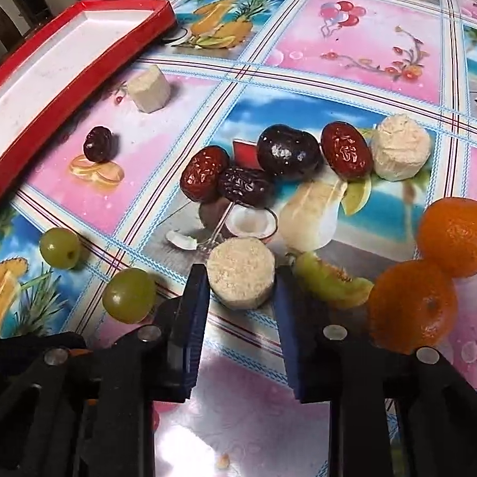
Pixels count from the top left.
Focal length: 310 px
Going by the photo, to move the white cylindrical fruit chunk to where the lone date is, would you go right or left?
Answer: Left
Do you think the white cylindrical fruit chunk is too wide for the gripper fingers if they open to 1.2cm? Write 1 for yes and 0 for no.
Answer: 1
As seen in the frame, should the white cylindrical fruit chunk be carried up or down to reach the lone date?
Answer: Up
Which side is the red-rimmed white tray @ (53,134) on compared to the white cylindrical fruit chunk in the image, right or left?
Answer: Left
Please state whether the red-rimmed white tray @ (53,134) is down or up from the white cylindrical fruit chunk in the image frame.
Answer: Up
